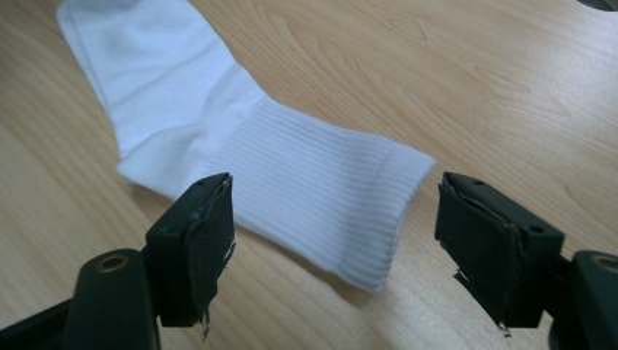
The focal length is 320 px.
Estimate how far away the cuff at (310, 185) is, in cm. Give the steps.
Real span ~ 6.9 cm
Edge pixels: (286, 246), (335, 127)
Span in pixels = sqrt((335 - 286)**2 + (246 - 127)**2) = 129 px
Distance from the camera = focal length * real span / span in pixels = 320 * 6.9 / 129 = 17.1 cm
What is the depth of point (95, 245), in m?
0.157
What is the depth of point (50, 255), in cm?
15.5
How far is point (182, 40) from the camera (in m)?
0.206
